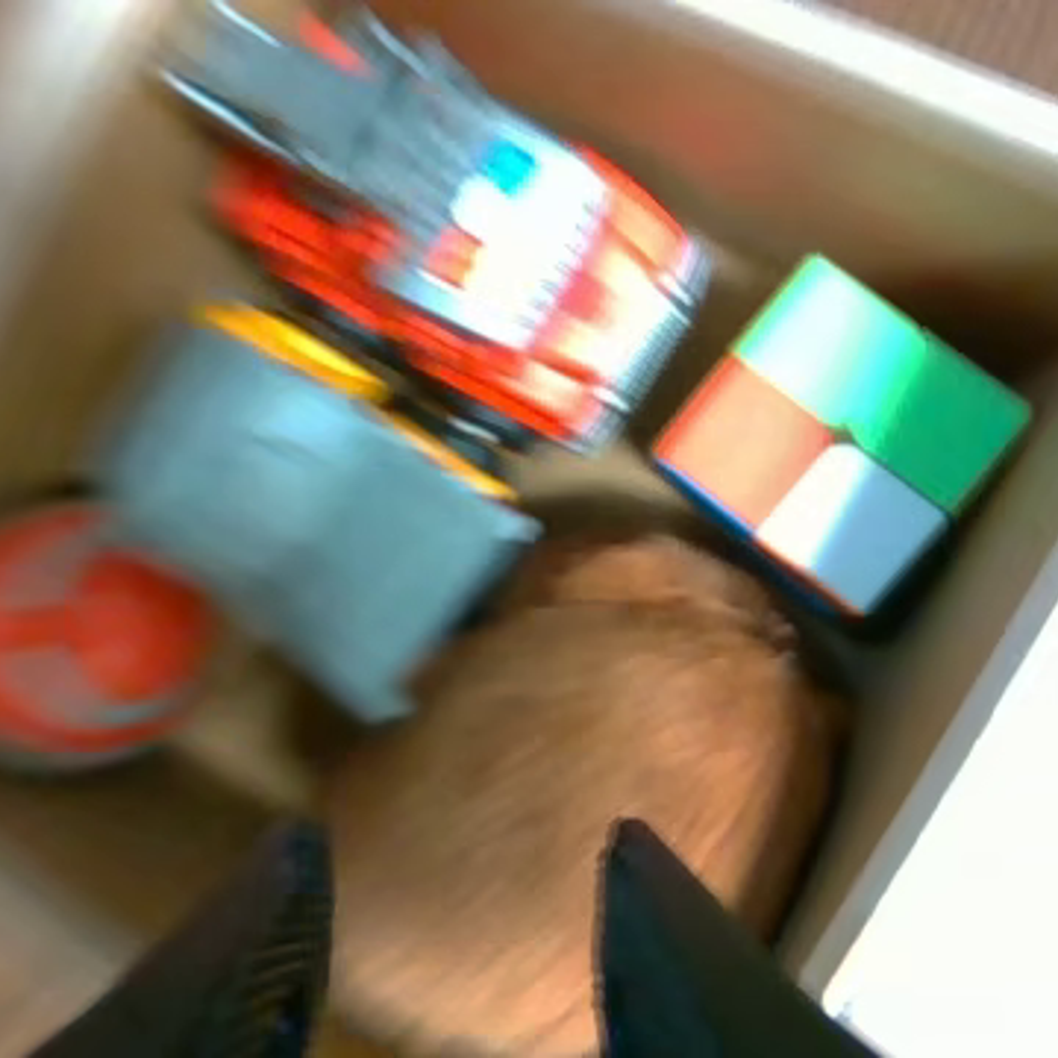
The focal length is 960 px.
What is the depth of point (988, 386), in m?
0.180
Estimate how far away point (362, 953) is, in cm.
16.4
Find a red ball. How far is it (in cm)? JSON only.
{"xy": [66, 645], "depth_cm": 18.6}
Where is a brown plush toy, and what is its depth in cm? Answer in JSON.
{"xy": [627, 703], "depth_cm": 16.2}
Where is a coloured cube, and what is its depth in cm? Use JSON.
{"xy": [836, 442], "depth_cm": 18.4}
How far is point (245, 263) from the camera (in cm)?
24.8
